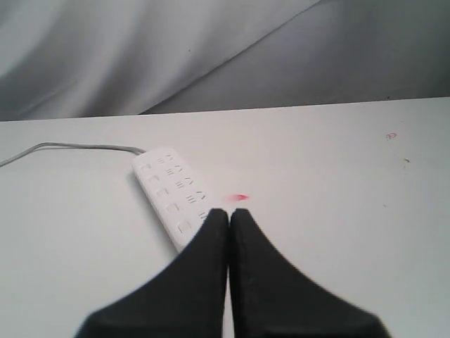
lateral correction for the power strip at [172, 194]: left
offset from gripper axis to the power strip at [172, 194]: left: 0.066 metres, down: 0.134 metres
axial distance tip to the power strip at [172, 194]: 0.305 metres
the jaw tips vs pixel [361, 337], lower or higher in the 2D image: higher
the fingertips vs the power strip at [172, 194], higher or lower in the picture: lower
